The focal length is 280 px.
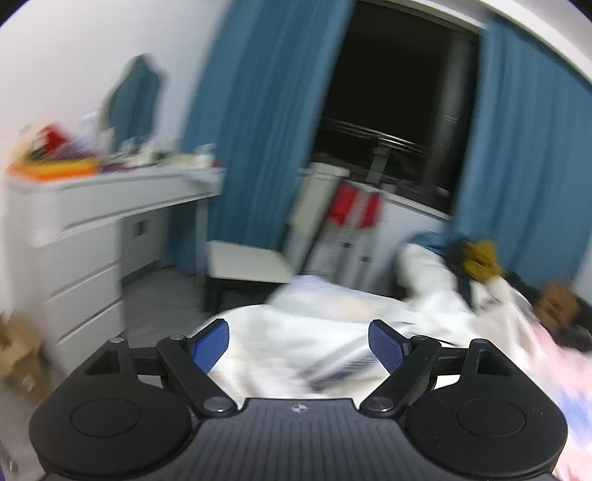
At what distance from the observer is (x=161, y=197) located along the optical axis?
3.795ft

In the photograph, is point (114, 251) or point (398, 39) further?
point (398, 39)

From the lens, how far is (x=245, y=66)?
1.57 m

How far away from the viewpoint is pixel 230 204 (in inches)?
71.87

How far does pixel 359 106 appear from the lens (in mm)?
1730

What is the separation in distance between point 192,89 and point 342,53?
1114 mm

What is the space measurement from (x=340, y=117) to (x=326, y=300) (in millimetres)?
1592

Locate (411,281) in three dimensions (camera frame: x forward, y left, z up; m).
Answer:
(1.256, -0.527, -0.108)

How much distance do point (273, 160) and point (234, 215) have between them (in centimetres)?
46.0

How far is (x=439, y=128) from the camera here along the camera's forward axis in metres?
1.65

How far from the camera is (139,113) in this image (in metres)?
1.22

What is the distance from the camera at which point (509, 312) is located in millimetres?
458

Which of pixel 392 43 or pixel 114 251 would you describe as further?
pixel 392 43

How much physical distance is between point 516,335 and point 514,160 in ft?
5.29

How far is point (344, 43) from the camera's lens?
1563 millimetres

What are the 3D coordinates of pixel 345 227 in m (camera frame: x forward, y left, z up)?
(1.497, -0.241, 0.168)

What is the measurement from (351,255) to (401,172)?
70.4cm

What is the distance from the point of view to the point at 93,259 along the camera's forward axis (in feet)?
2.71

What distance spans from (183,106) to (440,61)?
1901mm

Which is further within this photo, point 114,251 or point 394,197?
point 394,197

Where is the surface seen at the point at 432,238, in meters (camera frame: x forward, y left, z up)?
(1.527, -0.780, 0.118)
